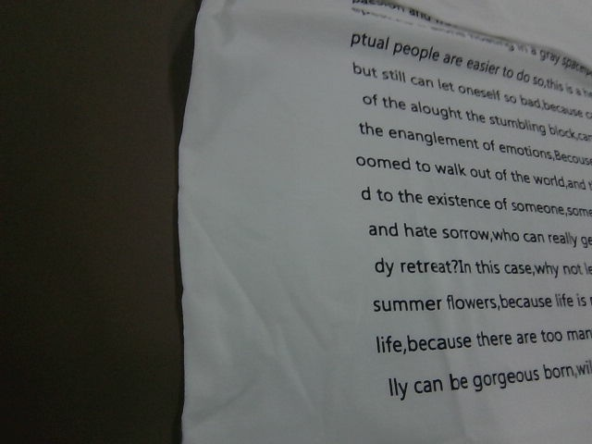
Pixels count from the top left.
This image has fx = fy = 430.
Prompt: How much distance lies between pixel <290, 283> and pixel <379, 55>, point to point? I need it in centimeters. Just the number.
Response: 16.9

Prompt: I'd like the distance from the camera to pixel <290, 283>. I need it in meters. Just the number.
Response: 0.227

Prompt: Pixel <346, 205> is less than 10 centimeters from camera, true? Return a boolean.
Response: false

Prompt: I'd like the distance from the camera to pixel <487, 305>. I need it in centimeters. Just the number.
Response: 26.9

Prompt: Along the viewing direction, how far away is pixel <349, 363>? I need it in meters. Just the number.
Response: 0.227

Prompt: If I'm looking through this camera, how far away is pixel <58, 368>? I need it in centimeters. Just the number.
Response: 18.2

